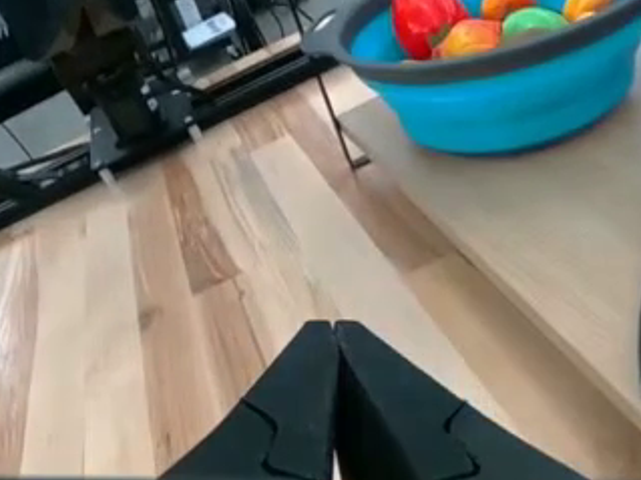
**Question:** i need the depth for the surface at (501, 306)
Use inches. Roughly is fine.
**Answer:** 15 inches

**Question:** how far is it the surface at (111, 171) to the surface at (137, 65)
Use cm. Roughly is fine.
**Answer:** 12 centimeters

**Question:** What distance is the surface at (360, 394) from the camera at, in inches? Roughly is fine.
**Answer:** 3 inches

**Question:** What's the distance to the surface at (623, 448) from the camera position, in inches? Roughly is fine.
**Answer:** 11 inches

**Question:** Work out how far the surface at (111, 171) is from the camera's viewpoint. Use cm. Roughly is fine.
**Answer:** 69 centimeters

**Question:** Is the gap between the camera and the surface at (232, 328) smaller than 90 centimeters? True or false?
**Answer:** True

